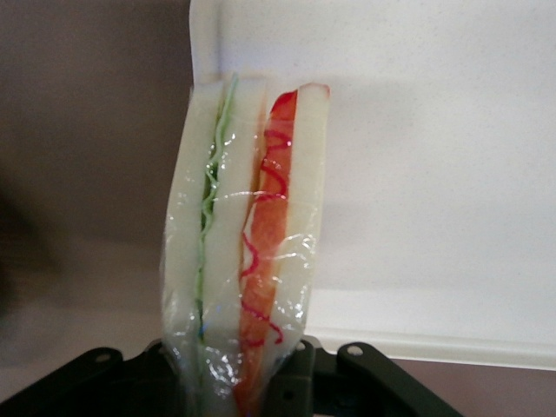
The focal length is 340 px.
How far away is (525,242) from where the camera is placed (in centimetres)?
22.2

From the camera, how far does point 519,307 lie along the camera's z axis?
258 millimetres

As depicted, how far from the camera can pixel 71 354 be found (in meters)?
0.327

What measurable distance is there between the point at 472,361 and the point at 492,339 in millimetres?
26

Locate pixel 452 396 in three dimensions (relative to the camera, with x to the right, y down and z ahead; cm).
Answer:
(17.2, 18.4, 33.4)

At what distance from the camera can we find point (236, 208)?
0.111m

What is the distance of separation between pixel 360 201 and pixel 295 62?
0.090 metres

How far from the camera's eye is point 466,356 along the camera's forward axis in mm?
286

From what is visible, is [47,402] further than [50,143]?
No

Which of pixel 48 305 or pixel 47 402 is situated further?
pixel 48 305

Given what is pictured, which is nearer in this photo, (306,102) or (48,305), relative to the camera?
(306,102)

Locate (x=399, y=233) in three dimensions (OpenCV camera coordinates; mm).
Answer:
(78, 13, 222)

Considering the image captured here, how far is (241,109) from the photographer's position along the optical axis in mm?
120

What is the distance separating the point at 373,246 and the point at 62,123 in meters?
0.206

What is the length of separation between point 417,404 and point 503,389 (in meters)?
0.318

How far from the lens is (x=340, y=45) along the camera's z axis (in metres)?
0.160

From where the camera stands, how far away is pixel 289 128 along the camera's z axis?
11.9cm

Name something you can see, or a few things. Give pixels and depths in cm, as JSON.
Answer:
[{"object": "sandwich", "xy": [242, 252], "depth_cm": 10.9}, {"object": "tray", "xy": [418, 174], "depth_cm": 19.7}]
